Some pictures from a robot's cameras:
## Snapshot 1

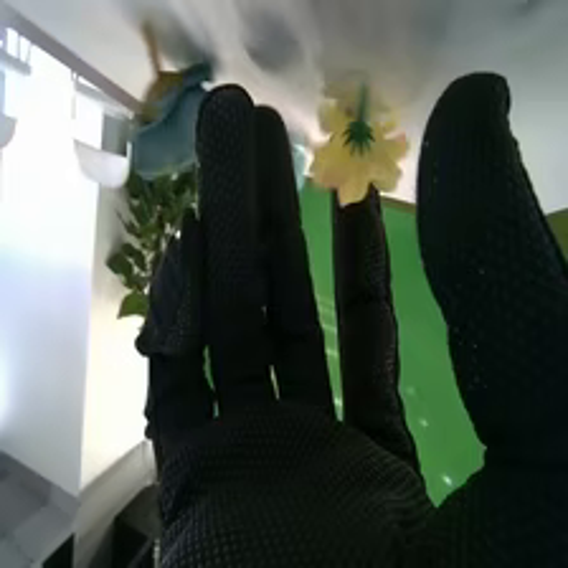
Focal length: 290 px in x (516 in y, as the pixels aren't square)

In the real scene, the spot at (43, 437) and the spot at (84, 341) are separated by 0.71 meters, point to point.
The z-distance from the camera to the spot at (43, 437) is 2.60 meters.
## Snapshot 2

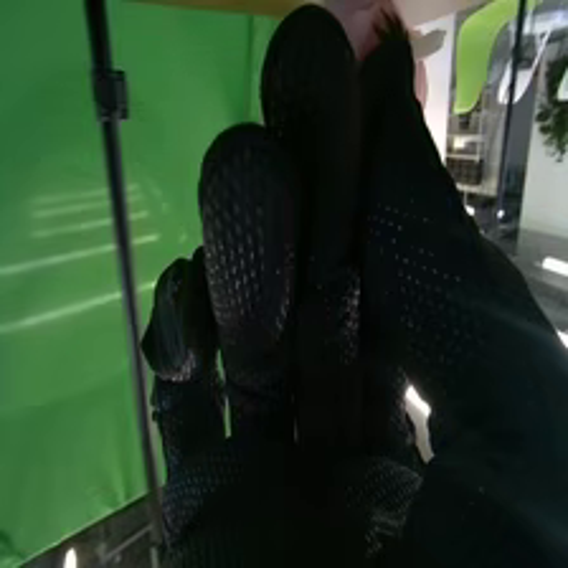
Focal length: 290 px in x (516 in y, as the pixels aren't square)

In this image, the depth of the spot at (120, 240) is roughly 0.37 meters.
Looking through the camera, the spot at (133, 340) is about 0.39 meters away.
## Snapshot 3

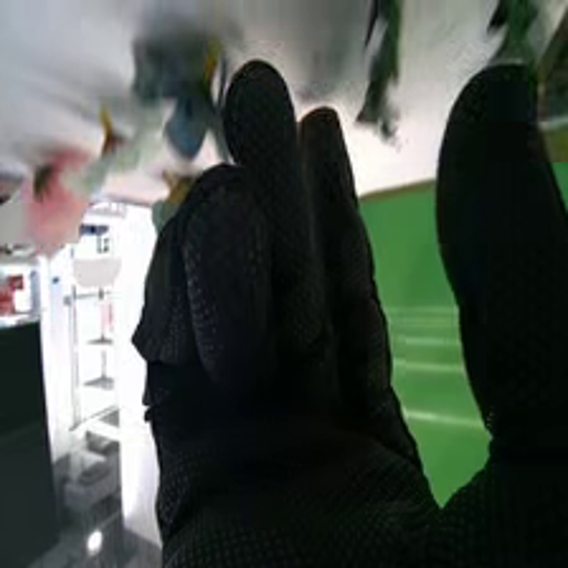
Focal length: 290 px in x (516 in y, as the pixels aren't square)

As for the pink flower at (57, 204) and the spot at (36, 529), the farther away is the spot at (36, 529).
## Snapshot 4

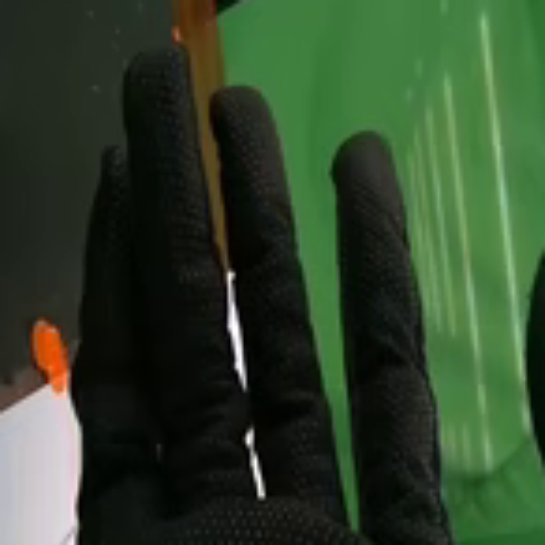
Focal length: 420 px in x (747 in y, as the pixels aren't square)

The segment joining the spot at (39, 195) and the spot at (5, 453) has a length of 0.07 meters.
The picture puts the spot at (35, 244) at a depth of 0.19 meters.
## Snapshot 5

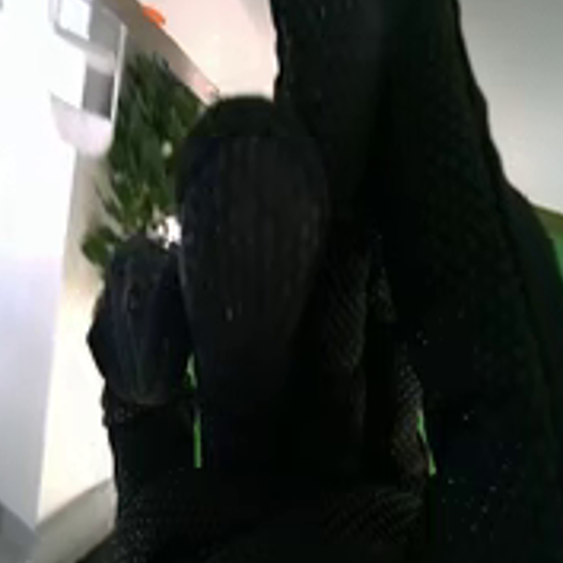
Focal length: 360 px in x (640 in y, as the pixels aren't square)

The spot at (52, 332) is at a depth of 2.47 meters.
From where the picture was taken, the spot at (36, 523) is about 2.54 meters away.
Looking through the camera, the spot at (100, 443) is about 2.95 meters away.
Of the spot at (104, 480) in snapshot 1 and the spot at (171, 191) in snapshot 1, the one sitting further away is the spot at (104, 480) in snapshot 1.
